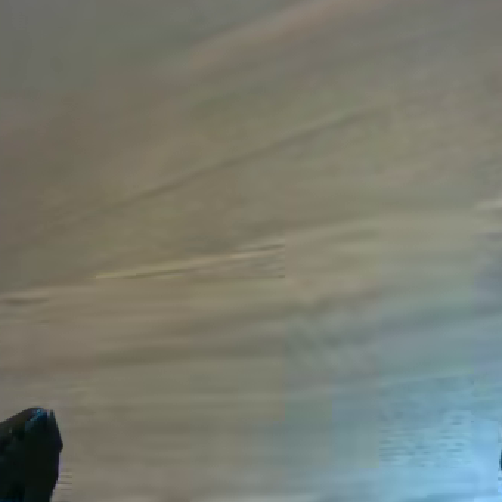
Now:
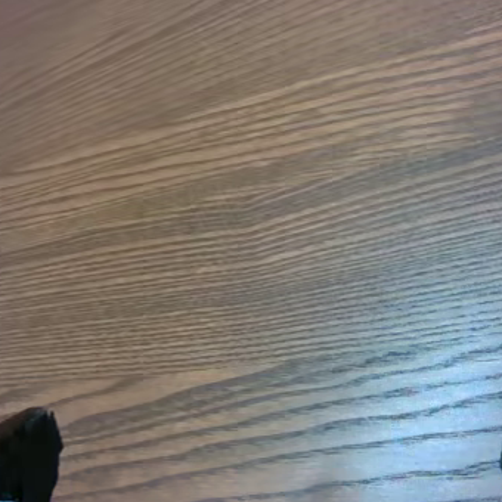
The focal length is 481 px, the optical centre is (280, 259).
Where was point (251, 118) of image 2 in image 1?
[300, 254]
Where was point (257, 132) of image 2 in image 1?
[305, 267]
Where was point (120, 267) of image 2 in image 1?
[173, 385]
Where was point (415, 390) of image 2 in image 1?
out of view
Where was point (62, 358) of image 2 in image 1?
[112, 469]
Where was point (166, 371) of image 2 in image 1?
[211, 493]
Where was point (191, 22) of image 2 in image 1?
[247, 160]
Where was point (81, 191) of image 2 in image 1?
[140, 306]
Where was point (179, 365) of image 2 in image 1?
[224, 489]
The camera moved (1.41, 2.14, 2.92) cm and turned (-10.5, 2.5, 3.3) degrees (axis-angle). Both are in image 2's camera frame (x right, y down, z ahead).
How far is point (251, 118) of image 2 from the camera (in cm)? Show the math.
Match in image 1: (300, 254)
Lens distortion: small
Without the rotation = (300, 254) rotated by (10.5, -2.5, -3.3) degrees = (276, 164)
Disparity in y = 164 - 118 = 46 px
Pixels from centre = 164 - 259 = -95 px
Depth = (focal length * move down - pixels from centre * move ahead) / disparity = (481 * 2.14 - (-95) * 2.92) / 46 = (1029.34 - (-277.4)) / 46 = 1306.74 / 46 = 28.4 cm
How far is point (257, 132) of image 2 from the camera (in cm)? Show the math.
Match in image 1: (305, 267)
Lens distortion: small
Without the rotation = (305, 267) rotated by (10.5, -2.5, -3.3) degrees = (282, 177)
Disparity in y = 177 - 132 = 45 px
Pixels from centre = 177 - 259 = -82 px
Depth = (focal length * move down - pixels from centre * move ahead) / disparity = (481 * 2.14 - (-82) * 2.92) / 45 = (1029.34 - (-239.44)) / 45 = 1268.78 / 45 = 28.2 cm
